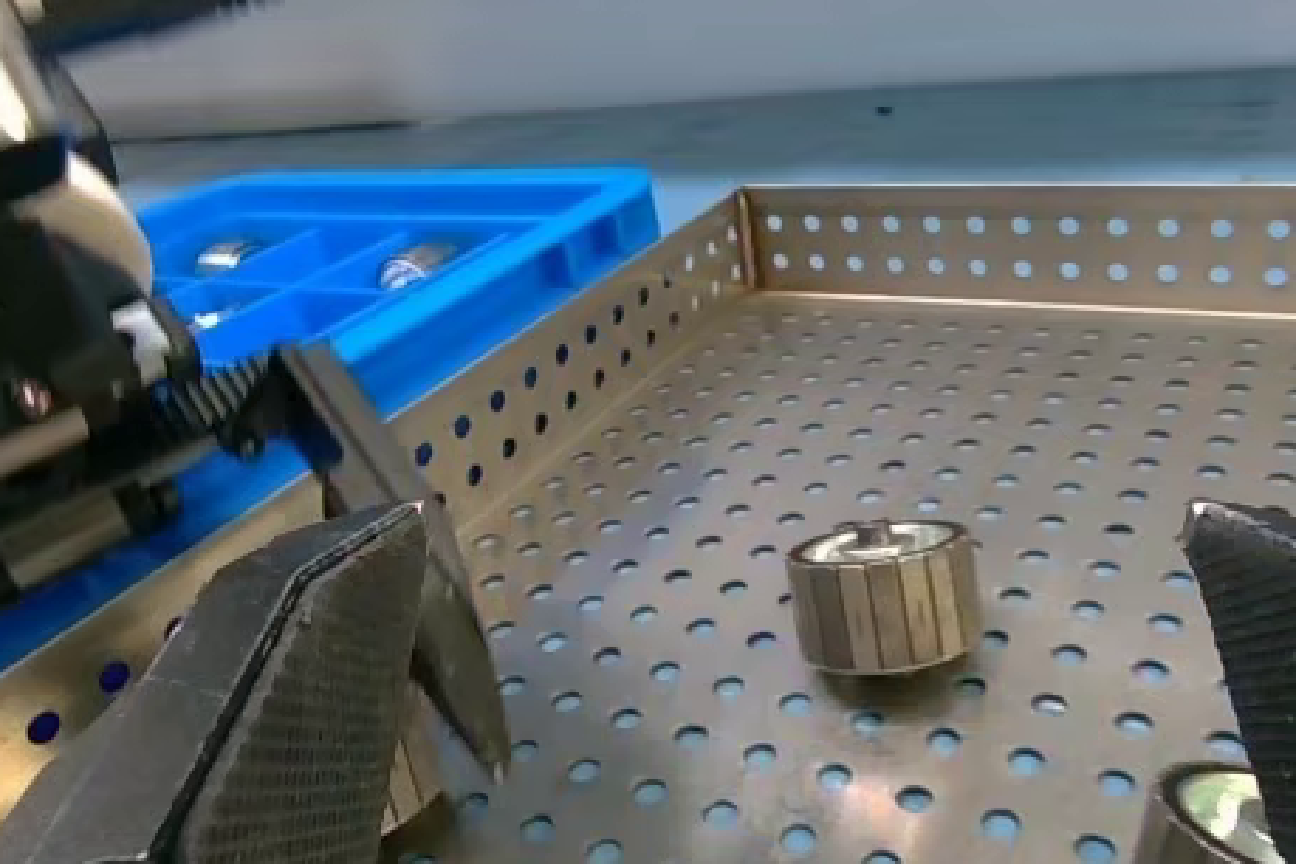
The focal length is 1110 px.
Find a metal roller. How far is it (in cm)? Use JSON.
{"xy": [882, 591], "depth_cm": 20.1}
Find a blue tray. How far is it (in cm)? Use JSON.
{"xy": [537, 232], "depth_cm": 32.9}
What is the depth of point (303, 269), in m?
0.45
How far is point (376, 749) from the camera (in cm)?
8.5
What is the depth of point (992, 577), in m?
0.24
